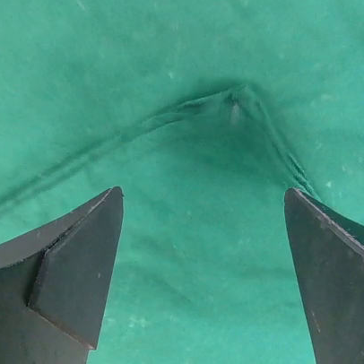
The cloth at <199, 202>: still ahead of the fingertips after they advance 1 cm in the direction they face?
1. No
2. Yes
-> 2.
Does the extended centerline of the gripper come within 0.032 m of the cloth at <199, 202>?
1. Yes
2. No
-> 2.
